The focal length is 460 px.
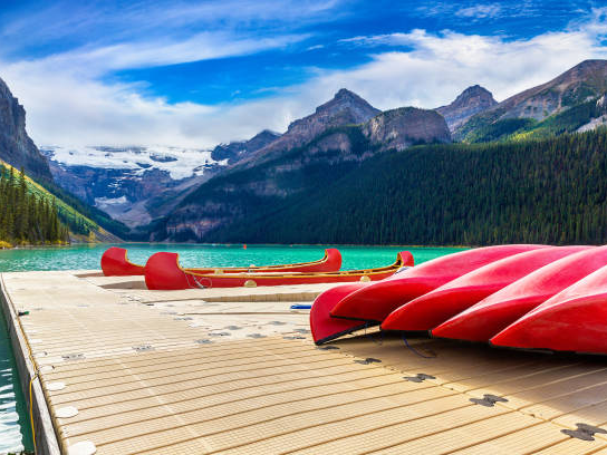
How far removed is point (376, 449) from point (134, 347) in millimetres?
4177

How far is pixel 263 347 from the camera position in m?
5.95

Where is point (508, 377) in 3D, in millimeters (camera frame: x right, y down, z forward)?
(1905, 1399, 4323)

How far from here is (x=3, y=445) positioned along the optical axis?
4.95 meters

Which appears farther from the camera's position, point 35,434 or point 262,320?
point 262,320

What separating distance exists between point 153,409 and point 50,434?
0.68 meters

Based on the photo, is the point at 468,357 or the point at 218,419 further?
the point at 468,357

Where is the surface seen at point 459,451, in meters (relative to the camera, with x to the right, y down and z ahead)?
(0.91, 1.31, 2.72)

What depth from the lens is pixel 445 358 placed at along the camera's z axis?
5194 mm

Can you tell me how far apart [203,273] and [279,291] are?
197 inches

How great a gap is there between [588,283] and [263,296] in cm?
984

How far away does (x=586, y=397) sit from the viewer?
3.67m

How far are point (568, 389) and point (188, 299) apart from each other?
35.1ft

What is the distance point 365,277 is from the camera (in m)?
18.9

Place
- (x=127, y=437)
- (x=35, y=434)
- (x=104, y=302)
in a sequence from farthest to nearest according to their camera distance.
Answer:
(x=104, y=302) > (x=35, y=434) > (x=127, y=437)

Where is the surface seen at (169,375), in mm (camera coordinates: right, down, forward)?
(-1318, 1452, 4558)

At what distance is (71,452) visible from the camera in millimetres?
2784

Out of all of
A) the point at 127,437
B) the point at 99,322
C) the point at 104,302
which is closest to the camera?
the point at 127,437

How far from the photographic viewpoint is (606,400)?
140 inches

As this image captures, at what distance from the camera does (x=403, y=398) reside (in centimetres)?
373

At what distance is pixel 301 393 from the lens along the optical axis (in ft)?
12.8

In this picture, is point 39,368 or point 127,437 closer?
point 127,437

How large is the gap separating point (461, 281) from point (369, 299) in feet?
3.63
